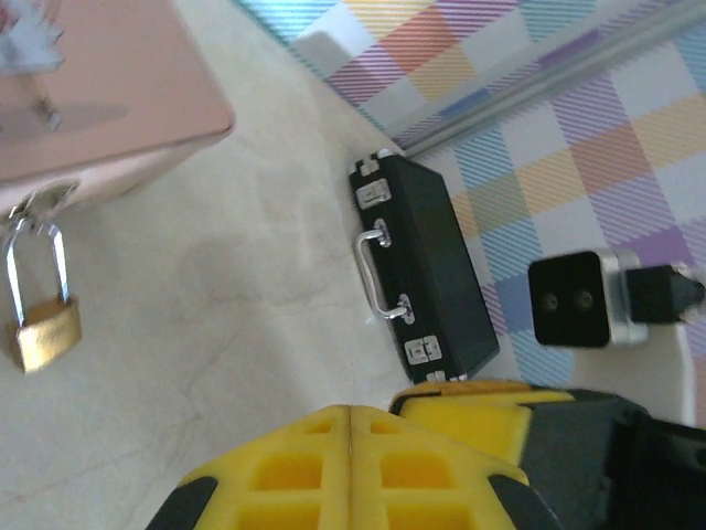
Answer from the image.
Would the small brass padlock near (44, 331) be farther from the viewpoint than the surface at (310, 324)? True or false?
Answer:
False
In three-dimensional space, how far apart are the small brass padlock near (44, 331) and the surface at (310, 324)? Tell me briefly.
Answer:
It's about 9.0 inches.
Compared with the surface at (580, 69), is the surface at (150, 290) closer to the camera? True or false?
Answer:
True
how far away is the surface at (660, 183) from the camera in this shot
Tell me briefly.
Answer:
The surface at (660, 183) sits about 24.2 inches away.
Length of the straight line joining the surface at (523, 53) and the surface at (660, 183)? Tell me briefly.
Answer:
Around 11.1 inches.
Guess how far the surface at (461, 165) is from the lens. Tell me briefly.
Answer:
Estimated at 31.1 inches.
What distance separates the surface at (154, 138) from the camera? Tell me briefly.
Answer:
About 7.9 inches.
